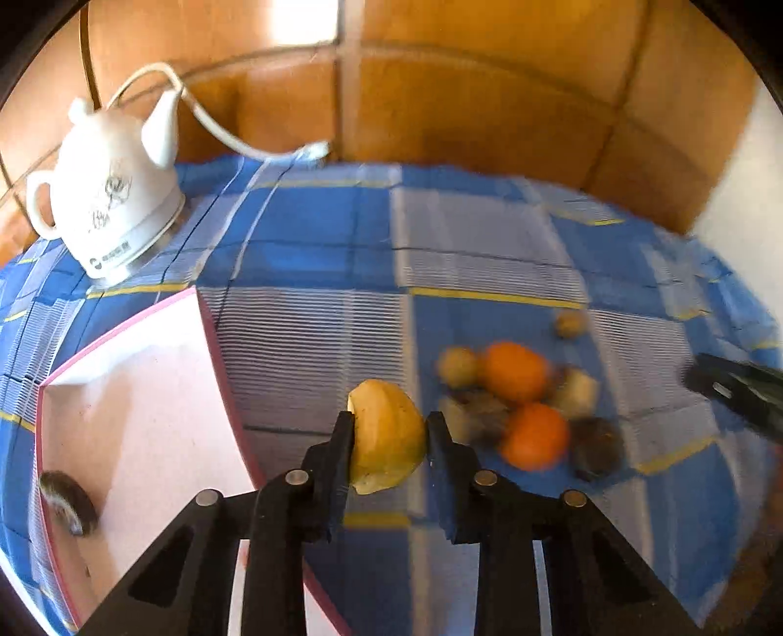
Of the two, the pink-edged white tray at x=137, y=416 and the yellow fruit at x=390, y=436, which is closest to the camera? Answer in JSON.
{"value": "yellow fruit"}

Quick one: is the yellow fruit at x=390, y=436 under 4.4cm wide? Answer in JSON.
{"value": true}

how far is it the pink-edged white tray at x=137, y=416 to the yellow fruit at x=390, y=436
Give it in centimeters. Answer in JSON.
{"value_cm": 18.1}

